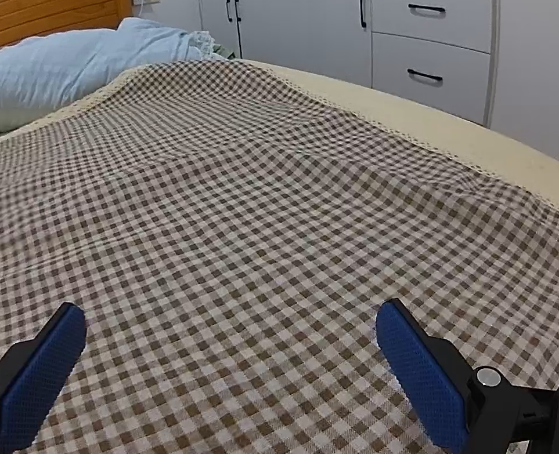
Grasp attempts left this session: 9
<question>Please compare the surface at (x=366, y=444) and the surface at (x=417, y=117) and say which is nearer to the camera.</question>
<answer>Pretty sure it's the surface at (x=366, y=444).</answer>
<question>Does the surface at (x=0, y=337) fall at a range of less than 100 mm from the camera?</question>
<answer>Nope</answer>
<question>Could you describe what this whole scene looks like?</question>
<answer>It's a view across a bed covered with a brown and white checked cloth, with something pale blue and soft like a pillow near a wooden headboard. White cabinets with black handles stand behind it, and the blue and black fingers of a gripper poke in from the lower corners.</answer>
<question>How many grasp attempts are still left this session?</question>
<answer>9 grasp attempts.</answer>
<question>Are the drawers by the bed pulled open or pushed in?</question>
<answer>The drawers are pushed in and shut.</answer>
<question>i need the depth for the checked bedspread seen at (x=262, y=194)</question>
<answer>344 mm, roughly.</answer>
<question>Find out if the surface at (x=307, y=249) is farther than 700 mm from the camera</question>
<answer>Nope</answer>
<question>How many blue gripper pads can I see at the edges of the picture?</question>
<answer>Two blue pads.</answer>
